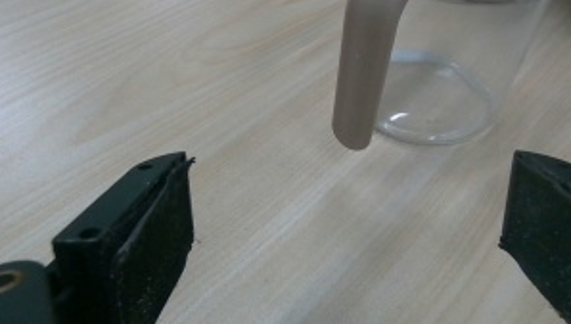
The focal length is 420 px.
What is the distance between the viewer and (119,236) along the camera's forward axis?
7.0cm

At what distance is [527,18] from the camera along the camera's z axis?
0.146 m

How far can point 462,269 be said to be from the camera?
0.154m

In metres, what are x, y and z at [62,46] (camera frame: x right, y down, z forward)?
(-0.131, -0.068, 0.252)

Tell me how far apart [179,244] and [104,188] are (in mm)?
108

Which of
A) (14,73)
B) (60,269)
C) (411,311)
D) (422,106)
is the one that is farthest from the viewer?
(14,73)

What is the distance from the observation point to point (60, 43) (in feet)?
0.832

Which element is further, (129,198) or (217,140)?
(217,140)

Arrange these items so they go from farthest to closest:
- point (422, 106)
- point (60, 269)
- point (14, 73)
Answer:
point (14, 73) > point (422, 106) > point (60, 269)

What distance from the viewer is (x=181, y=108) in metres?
0.215

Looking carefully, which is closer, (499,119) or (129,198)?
(129,198)

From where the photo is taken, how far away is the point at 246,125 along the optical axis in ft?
0.675

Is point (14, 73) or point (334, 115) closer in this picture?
point (334, 115)

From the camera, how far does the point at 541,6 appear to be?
0.146 meters

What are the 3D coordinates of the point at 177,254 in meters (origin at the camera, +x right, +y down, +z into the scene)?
(-0.023, 0.020, 0.092)

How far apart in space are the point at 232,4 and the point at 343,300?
8.16 inches

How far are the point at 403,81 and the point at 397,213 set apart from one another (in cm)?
5.5

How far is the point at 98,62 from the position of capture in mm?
241

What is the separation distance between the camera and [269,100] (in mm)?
216

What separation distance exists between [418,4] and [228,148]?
0.104 metres

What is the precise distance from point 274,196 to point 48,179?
10.0cm

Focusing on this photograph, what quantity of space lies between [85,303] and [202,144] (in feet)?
0.442

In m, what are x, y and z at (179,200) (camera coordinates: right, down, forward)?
(-0.023, 0.008, 0.092)
